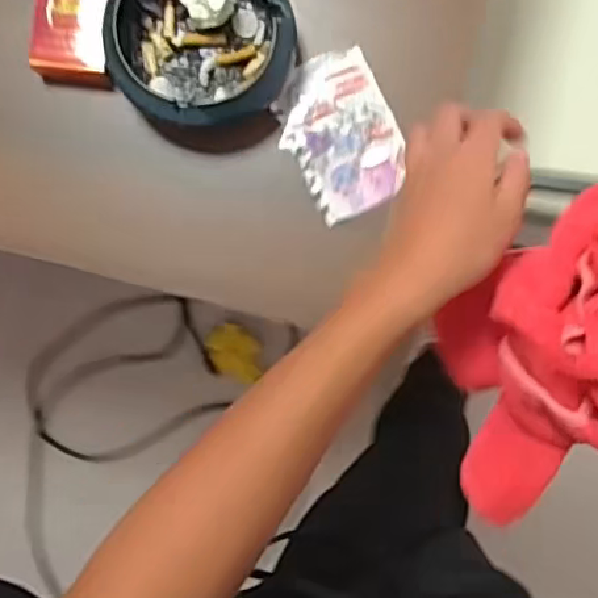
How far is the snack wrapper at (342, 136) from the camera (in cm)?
58.2
